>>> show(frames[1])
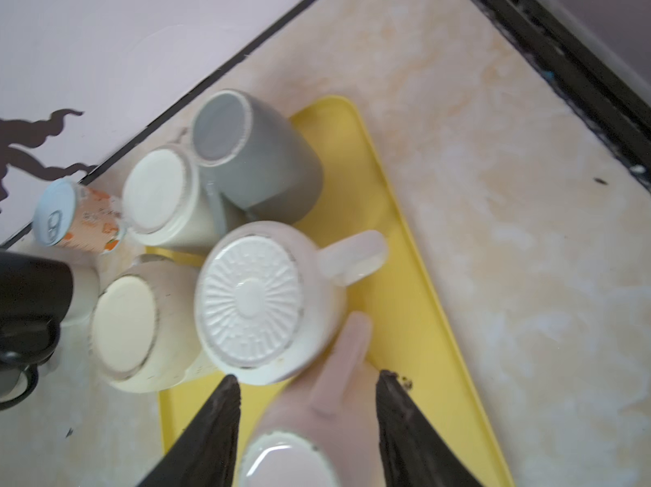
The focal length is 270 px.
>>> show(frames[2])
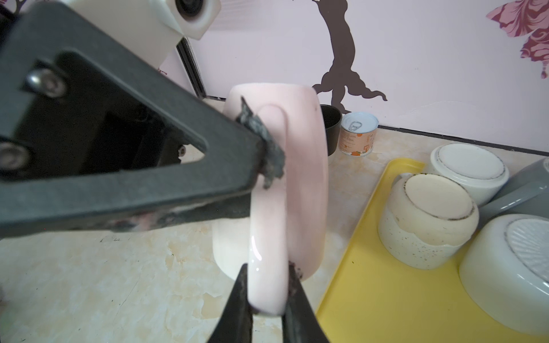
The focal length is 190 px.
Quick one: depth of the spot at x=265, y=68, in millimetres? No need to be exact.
627 mm.
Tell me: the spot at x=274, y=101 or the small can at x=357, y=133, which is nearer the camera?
The spot at x=274, y=101.
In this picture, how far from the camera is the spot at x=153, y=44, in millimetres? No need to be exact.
110 mm.
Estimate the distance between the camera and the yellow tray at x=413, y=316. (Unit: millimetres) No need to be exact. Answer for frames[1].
214 mm.
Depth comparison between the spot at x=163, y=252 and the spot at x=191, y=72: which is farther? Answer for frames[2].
The spot at x=191, y=72.
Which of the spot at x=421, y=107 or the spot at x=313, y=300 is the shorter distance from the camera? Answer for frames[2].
The spot at x=313, y=300.
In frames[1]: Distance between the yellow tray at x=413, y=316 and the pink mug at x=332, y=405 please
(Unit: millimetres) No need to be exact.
100 mm.
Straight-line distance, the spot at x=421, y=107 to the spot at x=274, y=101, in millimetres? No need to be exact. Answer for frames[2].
514 mm.
